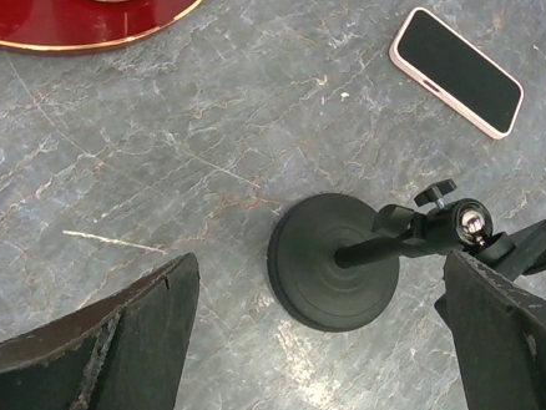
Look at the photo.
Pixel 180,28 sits forty-one centimetres from the camera.
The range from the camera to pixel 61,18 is thirty-eight centimetres.
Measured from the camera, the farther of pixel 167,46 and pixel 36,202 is pixel 167,46.
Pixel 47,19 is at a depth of thirty-eight centimetres.
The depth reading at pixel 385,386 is thirty-nine centimetres.
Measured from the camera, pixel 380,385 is thirty-nine centimetres away.
